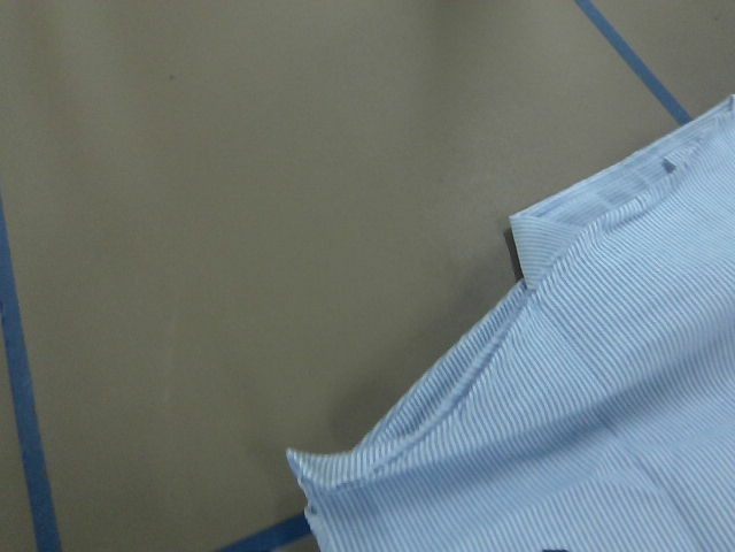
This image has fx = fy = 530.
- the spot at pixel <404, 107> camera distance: 33.1 cm
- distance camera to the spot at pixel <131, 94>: 33.9 cm
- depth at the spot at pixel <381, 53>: 35.0 cm
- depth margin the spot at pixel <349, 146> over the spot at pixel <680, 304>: 6.4 cm
